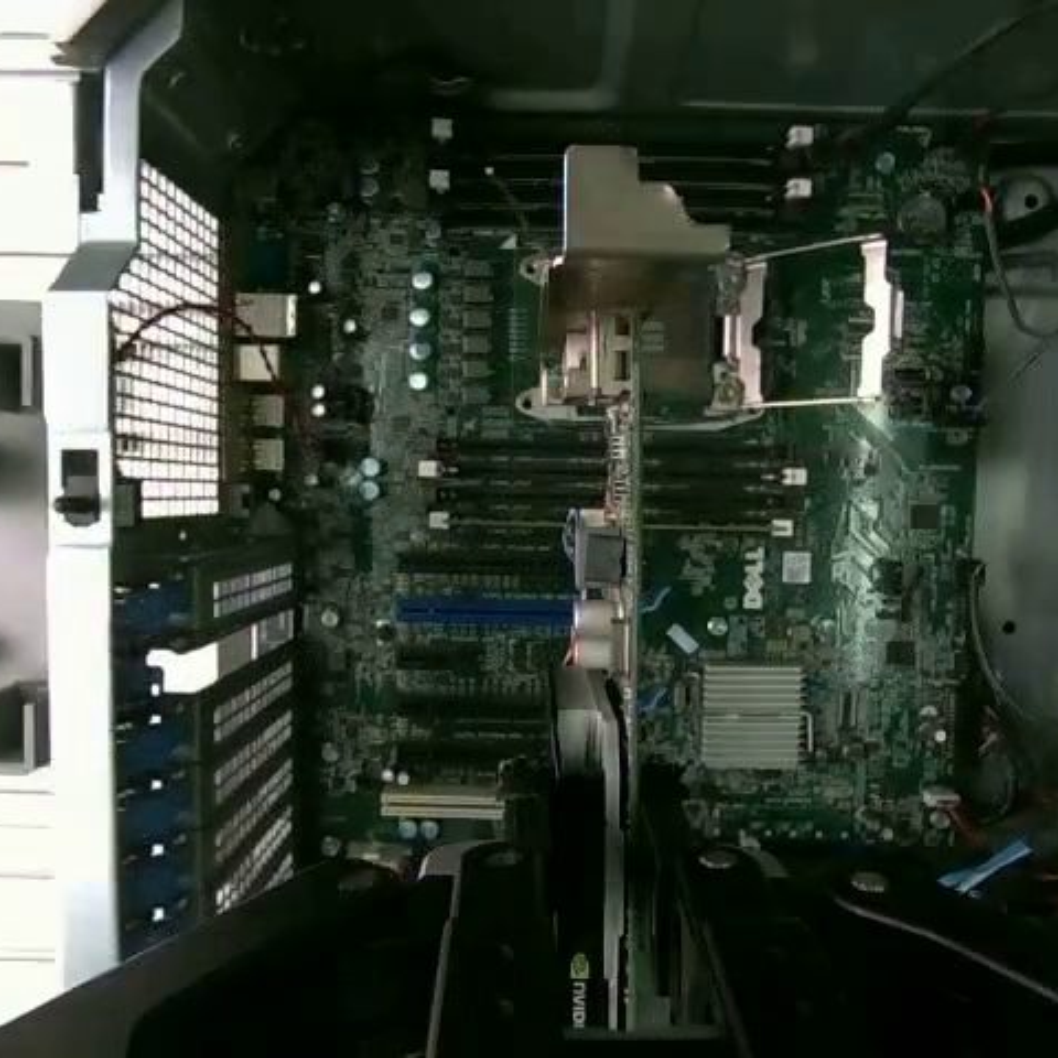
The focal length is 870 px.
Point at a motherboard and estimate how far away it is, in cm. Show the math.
Pixel: (785, 463)
Edges: (259, 498), (973, 481)
Size in pixels = √((973 - 259)² + (498 - 481)²) = 714 px
True size ≈ 29.7 cm
Depth = focal length × true size / size in pixels = 870 × 29.7 / 714 = 36.2 cm
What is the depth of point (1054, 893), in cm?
32.5
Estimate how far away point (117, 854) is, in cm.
22.6
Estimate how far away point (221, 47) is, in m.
0.26
